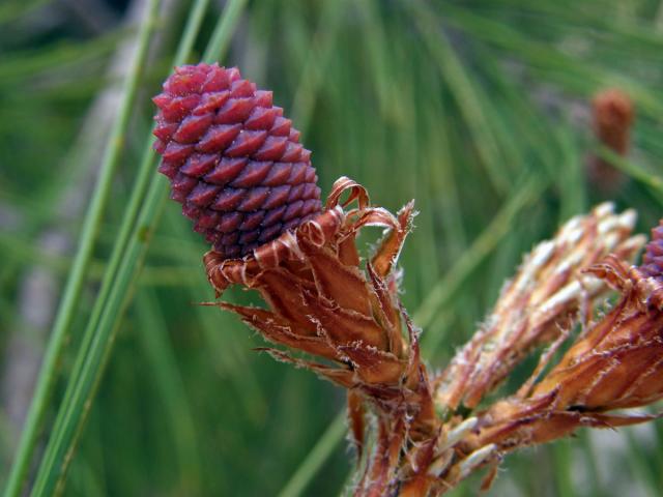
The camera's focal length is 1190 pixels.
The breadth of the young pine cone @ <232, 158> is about 1.1 cm.
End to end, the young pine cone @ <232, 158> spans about 1.5 cm.
